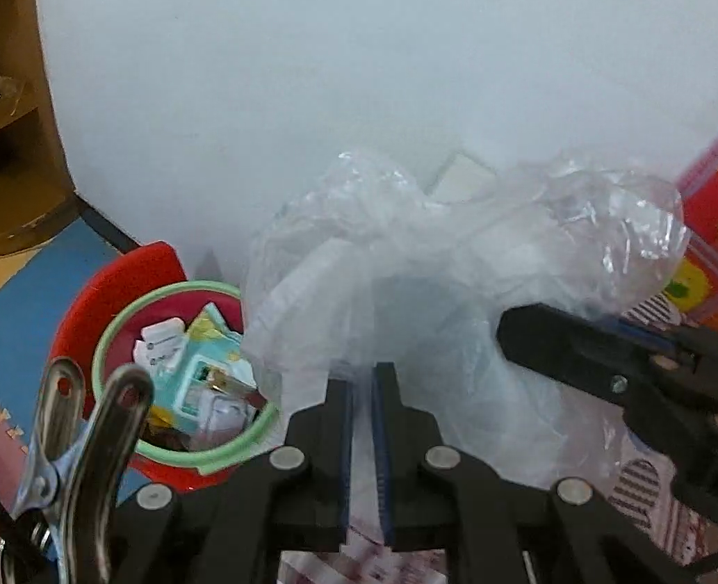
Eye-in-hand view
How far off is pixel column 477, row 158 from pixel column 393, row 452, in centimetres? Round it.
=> 37 cm
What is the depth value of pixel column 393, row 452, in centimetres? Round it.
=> 8 cm
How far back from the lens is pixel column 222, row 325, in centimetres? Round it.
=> 58 cm
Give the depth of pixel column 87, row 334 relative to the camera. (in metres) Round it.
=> 0.49 m
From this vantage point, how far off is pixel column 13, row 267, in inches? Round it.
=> 36 in
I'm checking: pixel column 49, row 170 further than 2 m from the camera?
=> no
